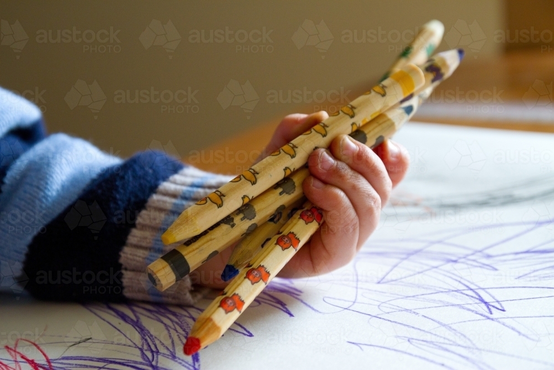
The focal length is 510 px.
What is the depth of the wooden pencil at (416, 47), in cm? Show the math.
Edges: (431, 20), (381, 81)
True span parallel to the image plane ≈ 6.2 cm
Apparent span = sqrt((431 - 381)^2 + (81 - 20)^2) = 79 px
Depth = focal length * true span / apparent span = 510 * 6.2 / 79 = 40.0 cm
